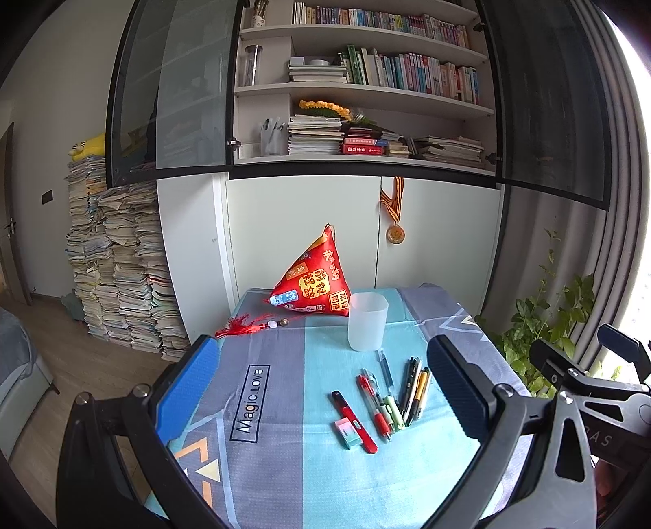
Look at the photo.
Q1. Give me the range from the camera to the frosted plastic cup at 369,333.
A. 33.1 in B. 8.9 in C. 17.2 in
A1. C. 17.2 in

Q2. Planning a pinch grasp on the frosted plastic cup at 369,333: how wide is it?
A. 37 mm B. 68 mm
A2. B. 68 mm

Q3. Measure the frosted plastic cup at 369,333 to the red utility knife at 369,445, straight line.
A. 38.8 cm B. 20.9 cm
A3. B. 20.9 cm

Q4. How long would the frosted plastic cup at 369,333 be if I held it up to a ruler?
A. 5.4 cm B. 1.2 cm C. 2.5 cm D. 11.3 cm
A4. D. 11.3 cm

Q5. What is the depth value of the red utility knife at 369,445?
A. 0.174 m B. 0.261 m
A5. B. 0.261 m

